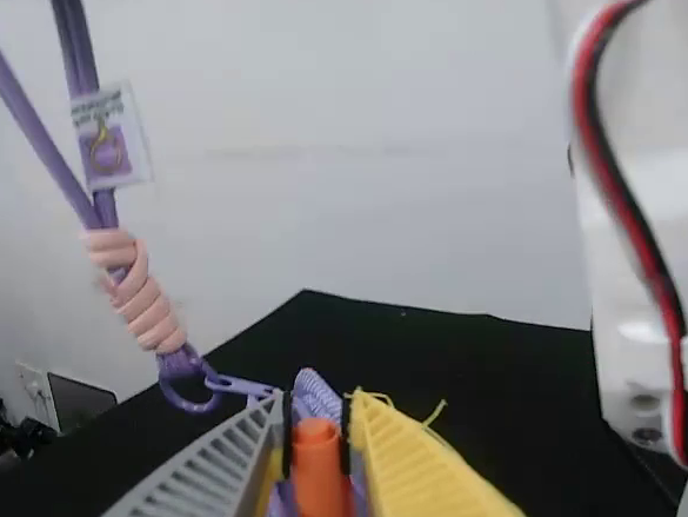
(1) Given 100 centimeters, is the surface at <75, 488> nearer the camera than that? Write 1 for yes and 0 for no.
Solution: 1
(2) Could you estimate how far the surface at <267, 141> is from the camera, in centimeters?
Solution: around 87.7 centimeters
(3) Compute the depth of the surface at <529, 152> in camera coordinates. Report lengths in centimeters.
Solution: around 67.5 centimeters
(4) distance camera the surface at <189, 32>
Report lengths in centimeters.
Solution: around 89.0 centimeters
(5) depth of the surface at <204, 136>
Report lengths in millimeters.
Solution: around 960 millimeters
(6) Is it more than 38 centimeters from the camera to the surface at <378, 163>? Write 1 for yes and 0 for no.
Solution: 1
